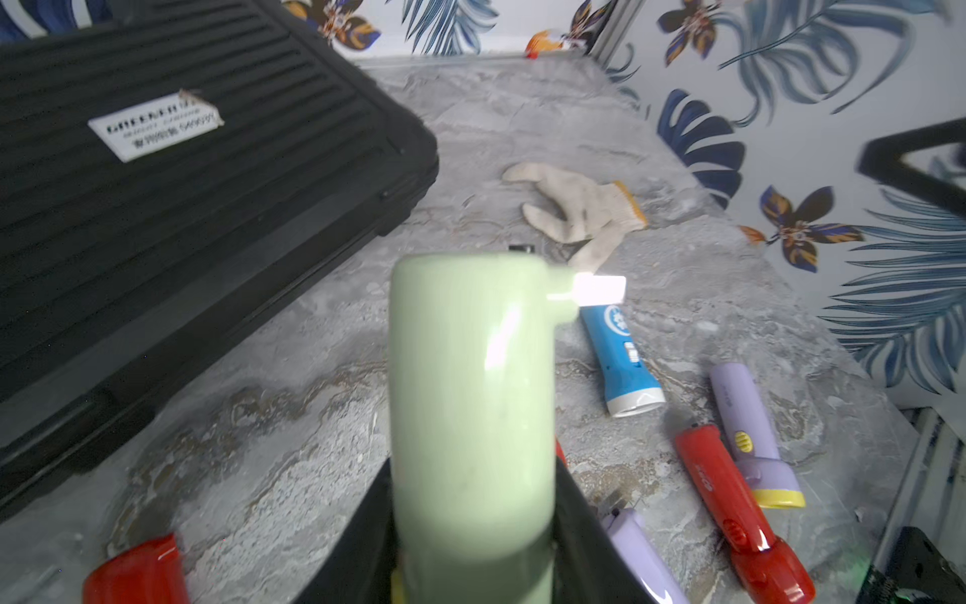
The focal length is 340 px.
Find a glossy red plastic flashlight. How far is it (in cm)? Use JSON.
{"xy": [773, 575], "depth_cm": 25.5}
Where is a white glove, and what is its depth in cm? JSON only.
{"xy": [601, 210], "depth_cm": 40.6}
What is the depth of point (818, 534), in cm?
32.3
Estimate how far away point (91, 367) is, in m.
0.162
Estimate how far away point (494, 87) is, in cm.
48.8
